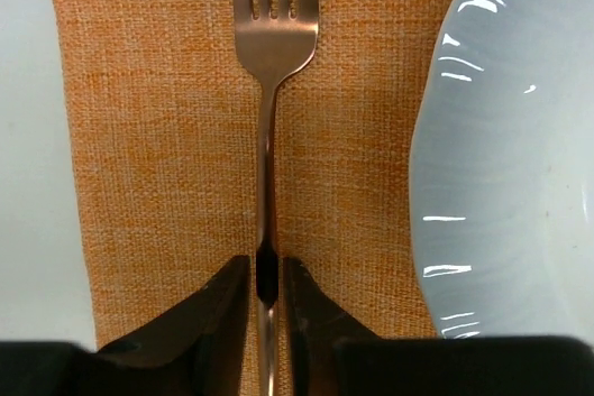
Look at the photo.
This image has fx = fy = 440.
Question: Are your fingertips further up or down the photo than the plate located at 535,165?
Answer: down

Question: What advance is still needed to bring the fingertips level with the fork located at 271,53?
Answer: around 4.1 centimeters

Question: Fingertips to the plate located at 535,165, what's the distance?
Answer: around 8.5 centimeters

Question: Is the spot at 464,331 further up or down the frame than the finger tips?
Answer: down

